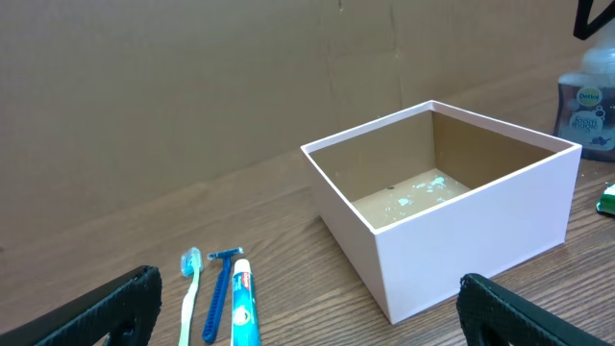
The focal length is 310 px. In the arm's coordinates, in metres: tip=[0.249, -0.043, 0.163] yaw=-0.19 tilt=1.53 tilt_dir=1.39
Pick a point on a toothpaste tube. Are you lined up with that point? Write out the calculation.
Toothpaste tube: at (244, 331)
Where the gripper would land if lowered straight down: below the picture
Error right in the picture ≈ -0.095 m
Error up in the picture ≈ 0.106 m
Picture right, in the arm's axes = (cos(yaw), sin(yaw)) = (cos(-0.19), sin(-0.19)) = (0.982, -0.189)
Picture up, in the arm's axes = (-sin(yaw), cos(yaw)) = (0.189, 0.982)
Move = error right * picture right + error up * picture up = -0.095 * (0.982, -0.189) + 0.106 * (0.189, 0.982) = (-0.073, 0.122) m
New position = tip + move = (0.249, -0.043) + (-0.073, 0.122) = (0.176, 0.079) m
Distance to move = sqrt((-0.073)^2 + 0.122^2) = 0.142 m
Lined up (within 0.02 m)? 0.142 >= 0.02, so no
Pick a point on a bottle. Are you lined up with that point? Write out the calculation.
Bottle: at (586, 111)
Where the gripper would land if lowered straight down: below the picture
Error right in the picture ≈ 0.315 m
Error up in the picture ≈ 0.292 m
Picture right, in the arm's axes = (cos(yaw), sin(yaw)) = (cos(-0.19), sin(-0.19)) = (0.982, -0.189)
Picture up, in the arm's axes = (-sin(yaw), cos(yaw)) = (0.189, 0.982)
Move = error right * picture right + error up * picture up = 0.315 * (0.982, -0.189) + 0.292 * (0.189, 0.982) = (0.365, 0.227) m
New position = tip + move = (0.249, -0.043) + (0.365, 0.227) = (0.614, 0.184) m
Distance to move = sqrt(0.365^2 + 0.227^2) = 0.430 m
Lined up (within 0.02 m)? 0.430 >= 0.02, so no
